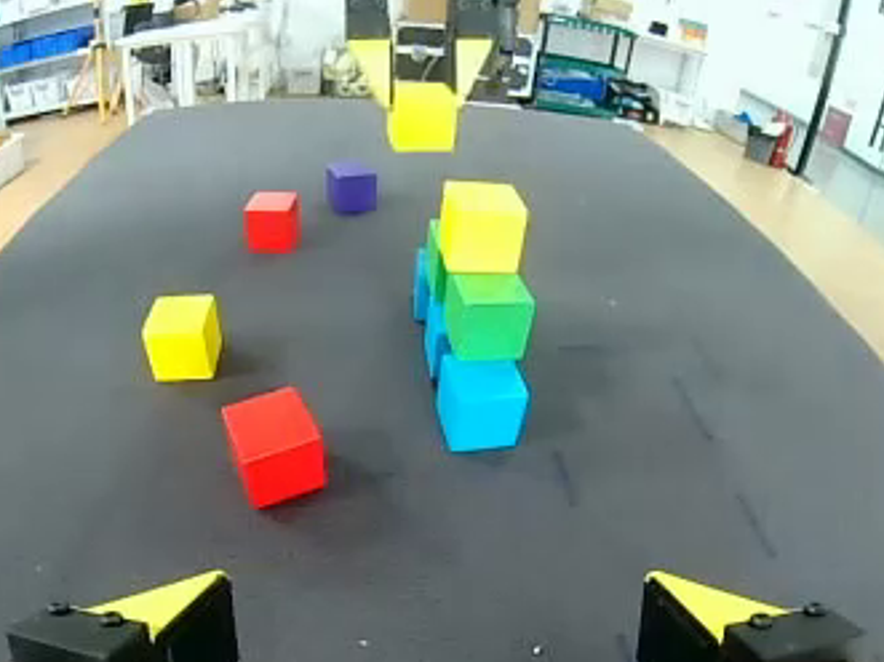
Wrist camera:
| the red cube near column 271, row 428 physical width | 0.033 m |
